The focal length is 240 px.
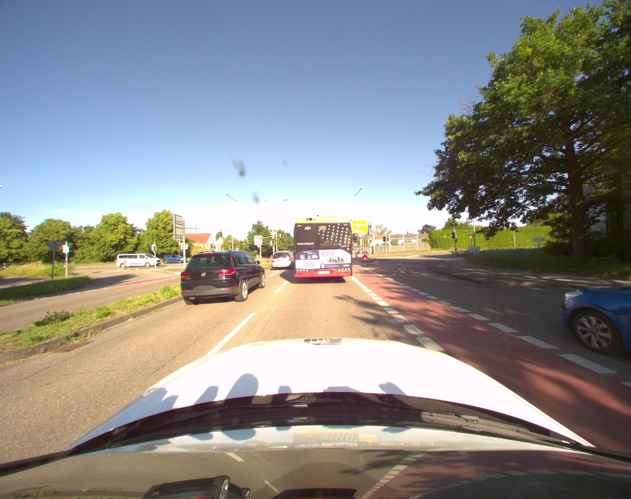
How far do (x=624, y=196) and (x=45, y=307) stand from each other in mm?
29024

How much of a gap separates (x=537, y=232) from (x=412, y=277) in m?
79.7

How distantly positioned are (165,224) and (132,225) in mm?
20855

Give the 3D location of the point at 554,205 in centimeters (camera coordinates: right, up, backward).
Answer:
(1532, 278, -1542)

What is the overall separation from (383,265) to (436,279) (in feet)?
30.5

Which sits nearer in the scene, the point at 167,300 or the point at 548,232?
the point at 167,300

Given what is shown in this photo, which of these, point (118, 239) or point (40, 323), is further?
point (118, 239)

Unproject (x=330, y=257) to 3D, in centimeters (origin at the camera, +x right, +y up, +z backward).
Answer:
(46, -41, -1019)

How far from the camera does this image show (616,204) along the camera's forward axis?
14.4 metres

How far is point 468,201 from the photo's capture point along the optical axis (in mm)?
15604

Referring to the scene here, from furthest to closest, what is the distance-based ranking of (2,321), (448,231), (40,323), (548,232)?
(448,231)
(548,232)
(2,321)
(40,323)

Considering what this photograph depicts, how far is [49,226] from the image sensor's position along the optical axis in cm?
5483

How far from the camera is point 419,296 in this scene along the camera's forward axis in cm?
751

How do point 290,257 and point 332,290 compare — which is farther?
point 290,257

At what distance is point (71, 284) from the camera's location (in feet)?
49.2

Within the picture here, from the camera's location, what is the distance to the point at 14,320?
671 centimetres

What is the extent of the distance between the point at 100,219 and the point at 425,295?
234 ft

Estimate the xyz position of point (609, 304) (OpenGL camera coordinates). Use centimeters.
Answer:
(401, -77, -327)

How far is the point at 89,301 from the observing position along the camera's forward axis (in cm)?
918

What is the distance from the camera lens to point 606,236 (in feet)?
36.8

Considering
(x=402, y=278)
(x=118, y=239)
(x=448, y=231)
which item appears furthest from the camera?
(x=448, y=231)

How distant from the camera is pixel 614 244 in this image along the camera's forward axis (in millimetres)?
11067

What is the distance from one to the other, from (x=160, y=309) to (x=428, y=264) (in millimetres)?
20298
